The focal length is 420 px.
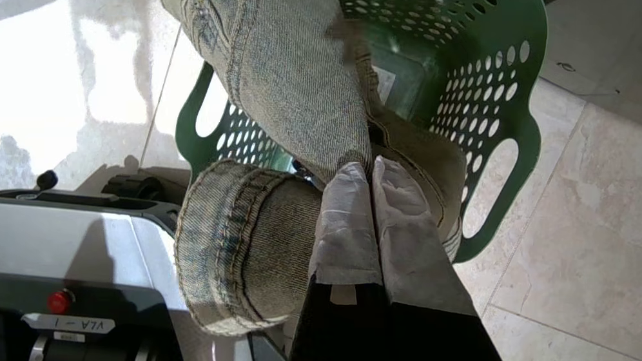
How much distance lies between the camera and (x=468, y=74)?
57.0cm

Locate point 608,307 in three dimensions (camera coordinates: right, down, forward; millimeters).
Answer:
(527, 232, 735)

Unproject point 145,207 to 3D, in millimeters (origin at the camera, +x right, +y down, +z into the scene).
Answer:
(-215, 33, 519)

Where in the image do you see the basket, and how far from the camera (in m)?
[501, 86], 0.458 m

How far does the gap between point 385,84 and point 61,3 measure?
0.567 meters

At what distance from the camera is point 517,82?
0.420m

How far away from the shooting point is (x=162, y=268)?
19.87 inches

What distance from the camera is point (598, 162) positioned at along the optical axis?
2.297ft

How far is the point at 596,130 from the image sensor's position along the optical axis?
2.272ft

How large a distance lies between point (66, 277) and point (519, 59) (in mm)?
579

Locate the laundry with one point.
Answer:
[269, 53]

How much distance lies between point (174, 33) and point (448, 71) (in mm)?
459

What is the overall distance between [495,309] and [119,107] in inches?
30.24

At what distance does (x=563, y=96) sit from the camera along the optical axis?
0.686 m

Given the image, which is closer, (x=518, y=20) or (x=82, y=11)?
(x=518, y=20)

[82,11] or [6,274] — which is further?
[82,11]

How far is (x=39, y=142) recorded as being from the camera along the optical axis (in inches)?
30.15

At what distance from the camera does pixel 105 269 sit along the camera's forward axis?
20.08 inches
